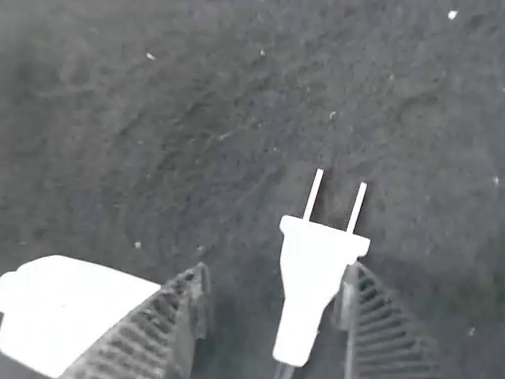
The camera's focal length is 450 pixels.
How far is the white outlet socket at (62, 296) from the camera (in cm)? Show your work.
Physical size ≈ 3.6 cm
Endpoints: (0, 351), (99, 265)
Size in pixels = √((99 − 0)² + (351 − 265)²) = 131 px
Depth = focal length × physical size / size in pixels = 450 × 3.6 / 131 = 12.4 cm
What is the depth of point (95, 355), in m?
0.093
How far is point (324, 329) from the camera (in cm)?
13.2
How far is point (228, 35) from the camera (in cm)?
12.8
